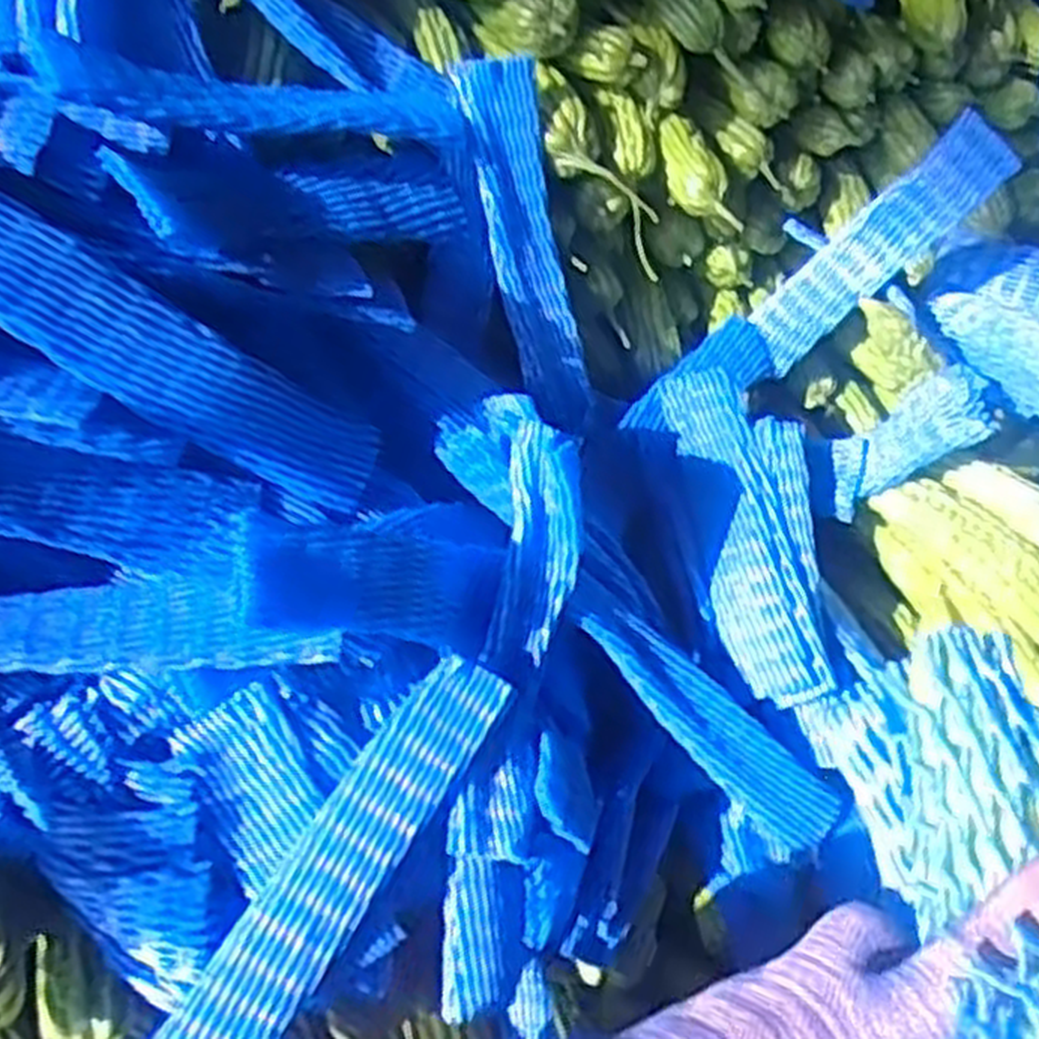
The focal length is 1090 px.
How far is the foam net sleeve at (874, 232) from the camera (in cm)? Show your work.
Edge pixels: (769, 351), (1001, 136)
True size: about 24.2 cm
Size in the image = sqrt((1001 - 769)^2 + (351 - 136)^2) = 316 px
Depth = focal length * true size / size in the image = 1090 * 24.2 / 316 = 83.5 cm
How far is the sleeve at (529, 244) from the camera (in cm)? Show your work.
Edge pixels: (489, 58), (554, 427)
True size: about 26.6 cm
Size in the image = sqrt((554 - 489)^2 + (427 - 58)^2) = 375 px
Depth = focal length * true size / size in the image = 1090 * 26.6 / 375 = 77.3 cm
